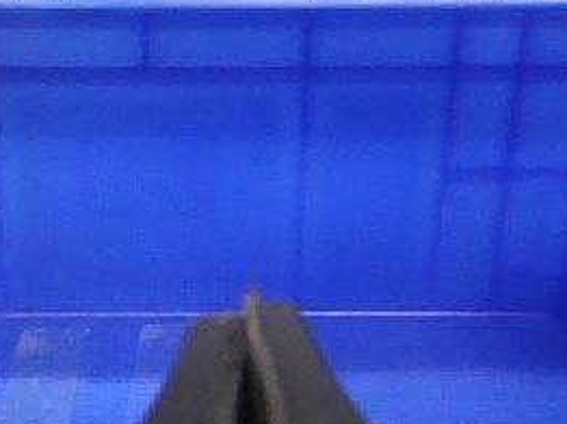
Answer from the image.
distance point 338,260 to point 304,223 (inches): 1
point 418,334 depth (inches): 19
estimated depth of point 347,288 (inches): 19
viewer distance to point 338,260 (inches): 19
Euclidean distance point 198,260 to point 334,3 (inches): 5
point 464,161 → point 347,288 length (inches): 3
